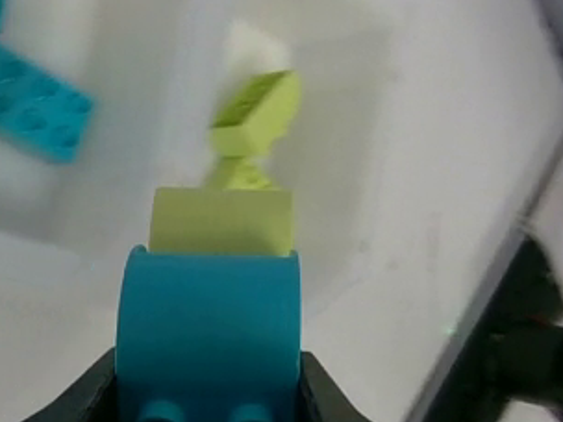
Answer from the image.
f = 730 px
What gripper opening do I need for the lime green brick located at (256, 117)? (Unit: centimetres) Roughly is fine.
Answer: around 3 cm
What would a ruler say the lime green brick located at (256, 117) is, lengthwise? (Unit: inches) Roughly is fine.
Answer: around 2 in
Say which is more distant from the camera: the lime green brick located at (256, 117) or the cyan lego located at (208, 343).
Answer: the lime green brick
